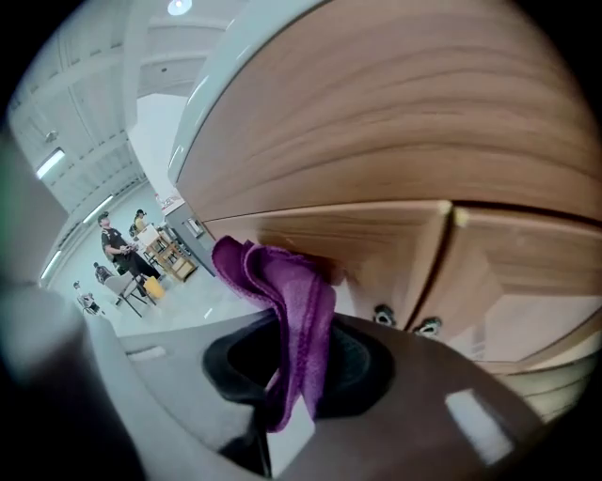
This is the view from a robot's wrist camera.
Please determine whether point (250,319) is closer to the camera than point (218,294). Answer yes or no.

Yes.

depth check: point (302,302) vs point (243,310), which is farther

Point (243,310).

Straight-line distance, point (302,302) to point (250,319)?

0.036 m.

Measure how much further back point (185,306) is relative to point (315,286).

1.072 m.

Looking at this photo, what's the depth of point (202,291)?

1.267 m.

